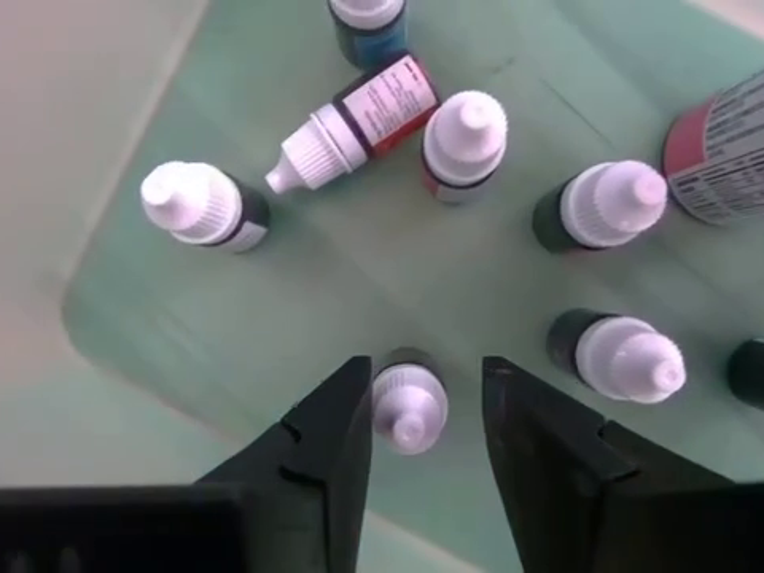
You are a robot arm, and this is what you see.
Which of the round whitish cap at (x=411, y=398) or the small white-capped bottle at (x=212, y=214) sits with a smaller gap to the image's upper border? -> the small white-capped bottle
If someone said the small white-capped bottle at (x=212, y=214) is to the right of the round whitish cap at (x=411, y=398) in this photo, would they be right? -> no
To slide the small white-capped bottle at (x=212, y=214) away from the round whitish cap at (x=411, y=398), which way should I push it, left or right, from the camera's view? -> left
